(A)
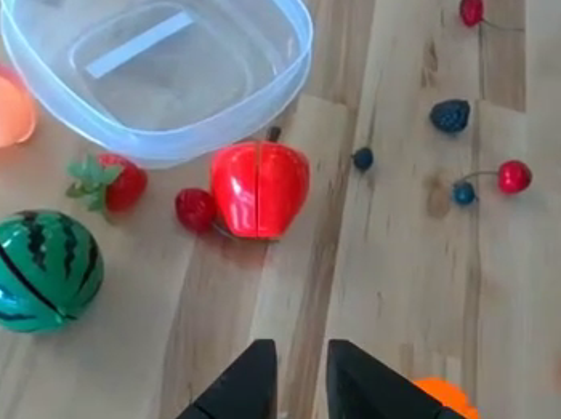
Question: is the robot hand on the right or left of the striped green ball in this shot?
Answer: right

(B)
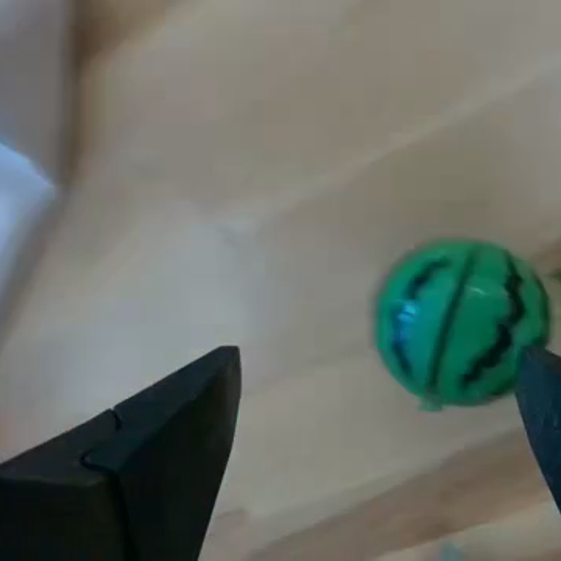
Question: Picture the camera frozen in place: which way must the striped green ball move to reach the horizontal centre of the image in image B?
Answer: left

